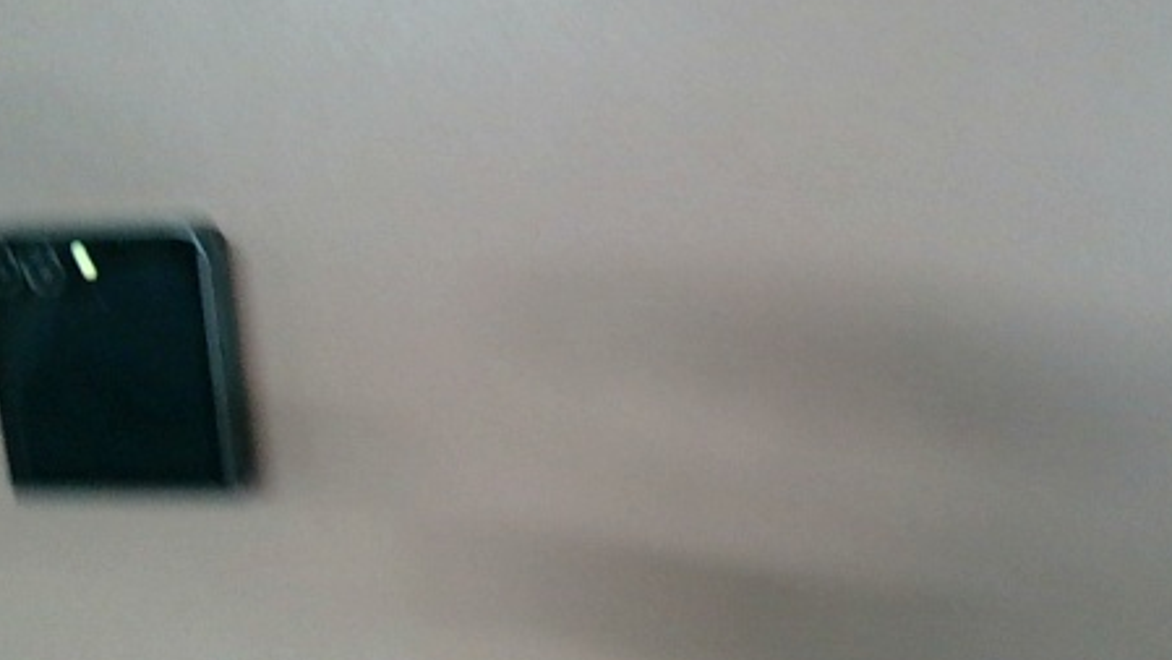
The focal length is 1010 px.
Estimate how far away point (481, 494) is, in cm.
31.0
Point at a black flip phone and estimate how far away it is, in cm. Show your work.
Position in the image: (108, 319)
Endpoints: (108, 225), (115, 485)
Size in pixels = sqrt((115 - 108)^2 + (485 - 225)^2) = 260 px
Physical size ≈ 8.1 cm
Distance = focal length * physical size / size in pixels = 1010 * 8.1 / 260 = 31.5 cm
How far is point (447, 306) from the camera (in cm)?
29.6
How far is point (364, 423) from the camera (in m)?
0.307
